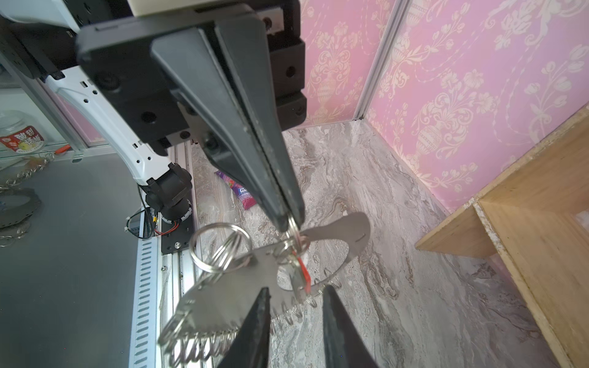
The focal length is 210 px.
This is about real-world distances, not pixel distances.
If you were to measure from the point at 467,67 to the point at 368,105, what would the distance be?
1.288 feet

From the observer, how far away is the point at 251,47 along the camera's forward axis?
83mm

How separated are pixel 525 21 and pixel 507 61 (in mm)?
71

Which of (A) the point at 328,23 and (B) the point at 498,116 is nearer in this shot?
(B) the point at 498,116

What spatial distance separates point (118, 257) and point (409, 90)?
952mm

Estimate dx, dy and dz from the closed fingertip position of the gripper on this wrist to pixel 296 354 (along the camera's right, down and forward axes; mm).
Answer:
(2, 259, 296)

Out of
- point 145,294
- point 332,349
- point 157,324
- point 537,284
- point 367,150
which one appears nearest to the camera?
point 332,349

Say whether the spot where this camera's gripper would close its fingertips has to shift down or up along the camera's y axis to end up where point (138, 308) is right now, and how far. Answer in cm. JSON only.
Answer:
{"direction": "down", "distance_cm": 18.5}

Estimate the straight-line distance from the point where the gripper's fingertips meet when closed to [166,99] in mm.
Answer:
108

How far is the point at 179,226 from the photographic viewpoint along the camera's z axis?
50.1 centimetres

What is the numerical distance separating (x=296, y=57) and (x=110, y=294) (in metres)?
0.544

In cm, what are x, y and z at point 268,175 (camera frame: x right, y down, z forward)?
(-0.9, -0.1, 7.0)

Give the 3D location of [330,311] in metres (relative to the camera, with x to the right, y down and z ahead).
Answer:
(0.013, 0.046, 0.077)

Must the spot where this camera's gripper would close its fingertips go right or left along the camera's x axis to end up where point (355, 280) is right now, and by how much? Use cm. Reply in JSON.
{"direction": "right", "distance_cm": 14.0}

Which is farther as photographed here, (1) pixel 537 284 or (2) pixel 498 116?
(2) pixel 498 116

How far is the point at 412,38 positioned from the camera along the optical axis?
0.689 m

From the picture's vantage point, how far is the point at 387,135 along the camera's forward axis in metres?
0.860

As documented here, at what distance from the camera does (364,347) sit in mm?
61

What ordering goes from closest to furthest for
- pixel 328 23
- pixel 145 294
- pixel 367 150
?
pixel 145 294 → pixel 328 23 → pixel 367 150

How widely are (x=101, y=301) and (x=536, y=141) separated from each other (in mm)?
965

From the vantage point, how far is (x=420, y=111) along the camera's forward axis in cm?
70.5

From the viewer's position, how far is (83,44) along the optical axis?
0.074 meters

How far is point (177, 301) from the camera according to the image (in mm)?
418

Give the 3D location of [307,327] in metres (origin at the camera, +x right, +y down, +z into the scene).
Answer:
(0.022, 0.280, 0.419)

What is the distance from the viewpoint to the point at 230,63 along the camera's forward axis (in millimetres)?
79

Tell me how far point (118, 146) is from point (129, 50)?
37.4 cm

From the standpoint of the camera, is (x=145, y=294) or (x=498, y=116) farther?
(x=498, y=116)
